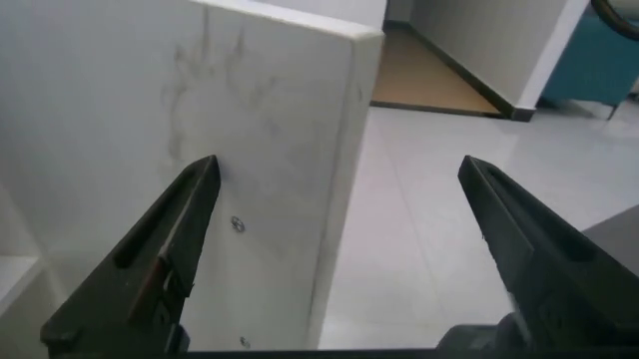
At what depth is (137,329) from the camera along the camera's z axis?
2.53 inches

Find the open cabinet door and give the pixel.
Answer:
(270, 150)

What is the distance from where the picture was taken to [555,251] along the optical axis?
7.7 cm

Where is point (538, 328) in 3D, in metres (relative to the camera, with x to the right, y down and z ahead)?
(0.055, 0.036, 0.081)

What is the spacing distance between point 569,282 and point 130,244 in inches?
3.97

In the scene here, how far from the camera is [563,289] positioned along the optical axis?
0.07 m

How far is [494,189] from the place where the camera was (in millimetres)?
101

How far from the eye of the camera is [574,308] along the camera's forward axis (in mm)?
69

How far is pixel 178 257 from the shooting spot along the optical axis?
0.278ft

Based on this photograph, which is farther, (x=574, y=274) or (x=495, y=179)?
(x=495, y=179)

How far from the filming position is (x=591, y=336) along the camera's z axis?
6.5 cm

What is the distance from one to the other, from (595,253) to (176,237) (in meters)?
0.10

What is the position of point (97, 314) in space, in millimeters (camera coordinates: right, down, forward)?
(-43, 25, 62)

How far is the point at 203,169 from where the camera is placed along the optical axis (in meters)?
0.11

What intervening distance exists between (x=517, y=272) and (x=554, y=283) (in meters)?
0.01

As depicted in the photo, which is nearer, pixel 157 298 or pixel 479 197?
pixel 157 298
